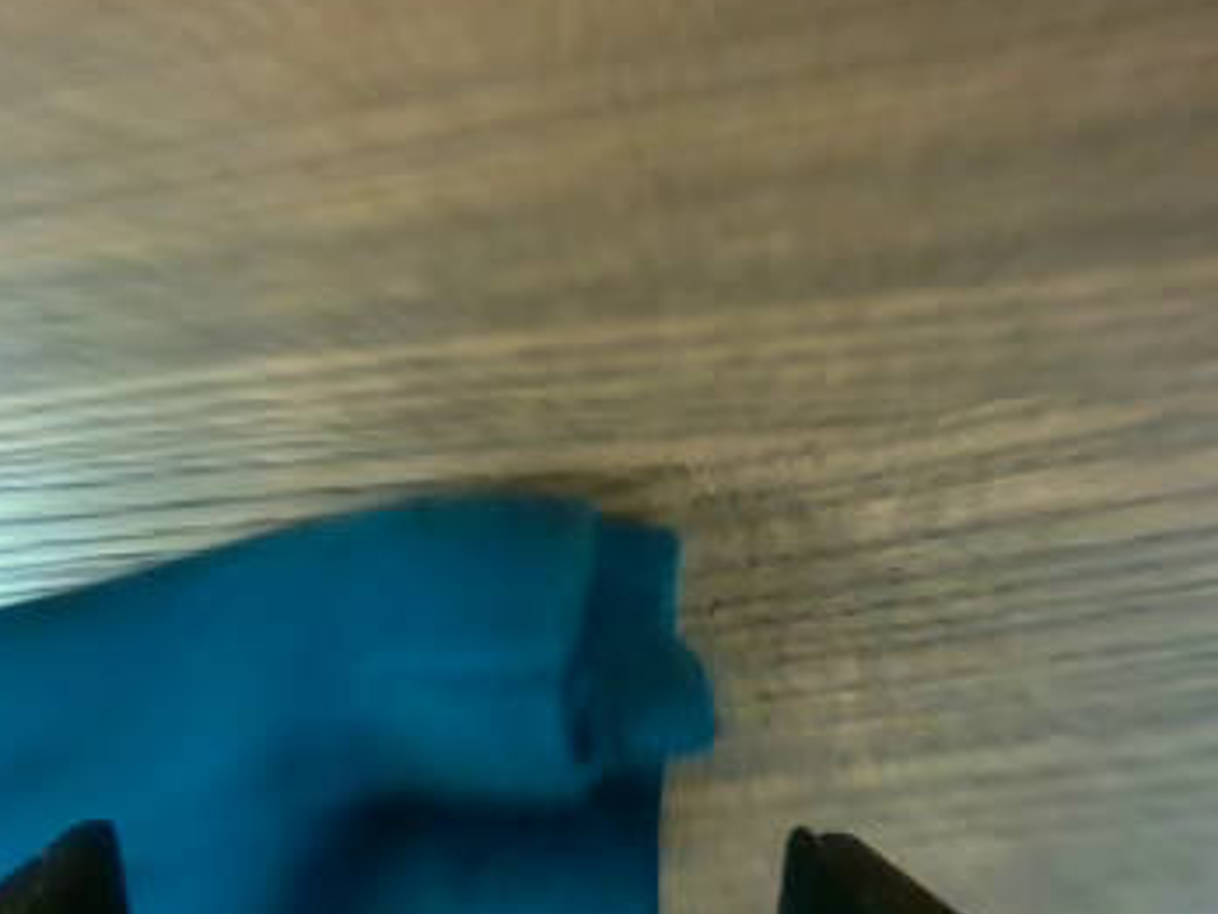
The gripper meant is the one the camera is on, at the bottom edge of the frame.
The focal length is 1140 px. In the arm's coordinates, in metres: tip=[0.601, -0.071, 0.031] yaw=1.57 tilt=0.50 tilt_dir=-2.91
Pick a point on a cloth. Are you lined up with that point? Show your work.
Cloth: at (369, 709)
Spot straight below the gripper: (513, 797)
Gap right in the picture ≈ -0.017 m
Gap up in the picture ≈ 0.010 m
Picture right, in the arm's axes = (cos(yaw), sin(yaw)) = (cos(1.57), sin(1.57)) = (0.001, 1.000)
Picture up, in the arm's axes = (-sin(yaw), cos(yaw)) = (-1.000, 0.001)
Move = gap right × picture right + gap up × picture up = -0.017 × (0.001, 1.000) + 0.010 × (-1.000, 0.001) = (-0.010, -0.017) m
Target = tip + move = (0.601, -0.071) + (-0.010, -0.017) = (0.591, -0.088) m
Length of the move = √((-0.010)² + (-0.017)²) = 0.01972 m
Lined up (within 0.02 m)? 0.01972 < 0.02, so yes
